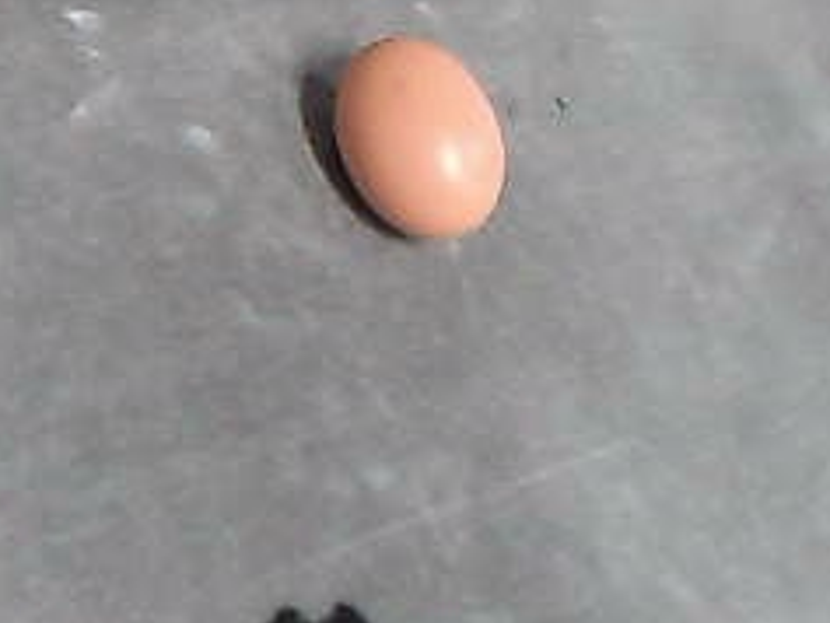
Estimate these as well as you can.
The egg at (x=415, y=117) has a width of 4.5 cm.
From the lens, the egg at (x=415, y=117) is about 43.2 cm away.
